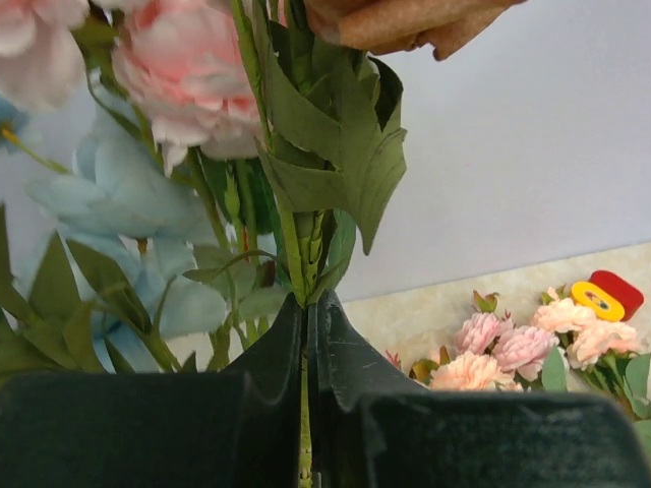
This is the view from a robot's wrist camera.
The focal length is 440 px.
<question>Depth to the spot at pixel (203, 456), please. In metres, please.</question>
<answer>0.029 m</answer>
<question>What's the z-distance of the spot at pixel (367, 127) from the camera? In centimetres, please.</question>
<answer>10.4 cm</answer>
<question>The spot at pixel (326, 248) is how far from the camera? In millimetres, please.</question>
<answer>125 mm</answer>
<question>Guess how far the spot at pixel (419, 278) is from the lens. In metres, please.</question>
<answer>0.589 m</answer>
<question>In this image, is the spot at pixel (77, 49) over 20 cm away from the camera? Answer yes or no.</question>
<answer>no</answer>
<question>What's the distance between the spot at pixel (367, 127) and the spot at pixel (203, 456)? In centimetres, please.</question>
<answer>8.8 cm</answer>
